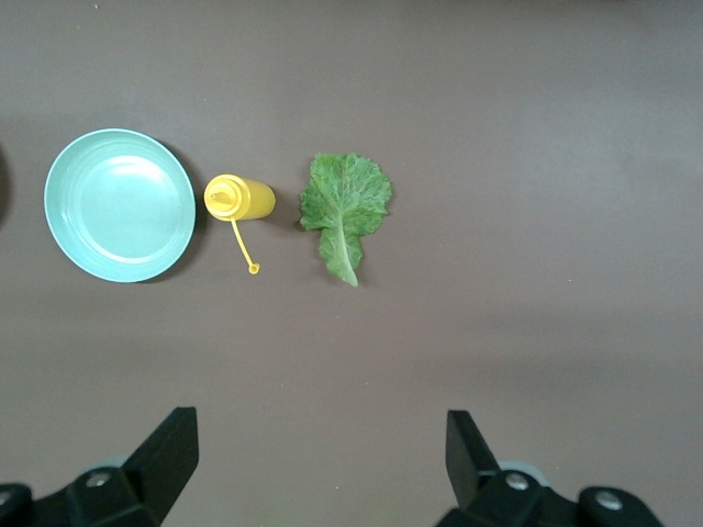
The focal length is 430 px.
The spot at pixel column 31, row 382 has a depth from the camera of 61.5 cm.
Measured from the camera, the spot at pixel column 334, row 355 is 60.0 cm away.
From the lens, the spot at pixel column 642, row 230 is about 56.6 cm away.
Seen from the camera, the spot at pixel column 680, row 402 lies at a depth of 60.0 cm.
